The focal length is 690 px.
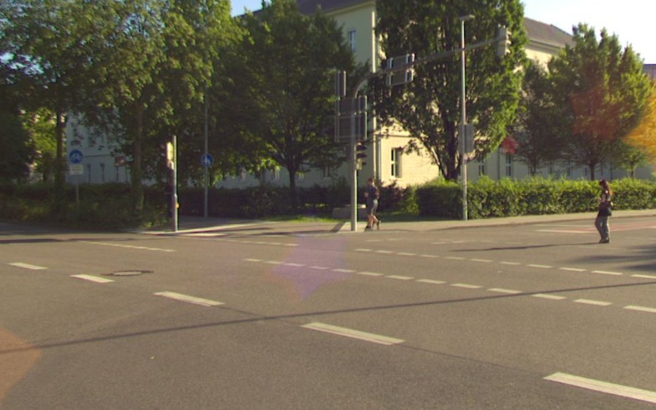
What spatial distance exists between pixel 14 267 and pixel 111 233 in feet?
41.0

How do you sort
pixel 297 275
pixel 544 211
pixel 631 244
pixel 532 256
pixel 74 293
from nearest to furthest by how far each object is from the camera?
pixel 74 293
pixel 297 275
pixel 532 256
pixel 631 244
pixel 544 211

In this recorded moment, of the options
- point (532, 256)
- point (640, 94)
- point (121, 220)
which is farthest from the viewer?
point (640, 94)

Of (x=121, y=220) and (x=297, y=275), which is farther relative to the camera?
(x=121, y=220)

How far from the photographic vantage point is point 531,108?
39.3 meters

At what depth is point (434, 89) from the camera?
113ft

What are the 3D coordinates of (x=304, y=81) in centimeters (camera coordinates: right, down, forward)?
(-102, -560, 3220)

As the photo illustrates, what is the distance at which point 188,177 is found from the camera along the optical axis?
127 feet

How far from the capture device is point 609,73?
41626 millimetres

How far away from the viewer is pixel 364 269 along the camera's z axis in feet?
41.9

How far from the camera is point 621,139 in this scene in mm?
39477

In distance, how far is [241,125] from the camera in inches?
1265

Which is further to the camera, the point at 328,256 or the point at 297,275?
the point at 328,256

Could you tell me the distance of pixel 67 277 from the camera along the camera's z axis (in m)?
12.2

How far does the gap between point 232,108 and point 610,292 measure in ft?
81.3

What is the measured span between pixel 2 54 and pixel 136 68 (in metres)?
11.0

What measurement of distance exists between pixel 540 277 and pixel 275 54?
23835mm

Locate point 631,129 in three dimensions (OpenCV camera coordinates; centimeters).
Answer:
(1835, -437, 3965)

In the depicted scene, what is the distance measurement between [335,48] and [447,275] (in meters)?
25.0

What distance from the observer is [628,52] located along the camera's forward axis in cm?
4199

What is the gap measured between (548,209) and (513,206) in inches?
103

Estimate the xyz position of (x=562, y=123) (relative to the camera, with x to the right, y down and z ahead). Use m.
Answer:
(13.84, -4.68, 39.13)

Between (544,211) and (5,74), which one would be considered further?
(544,211)
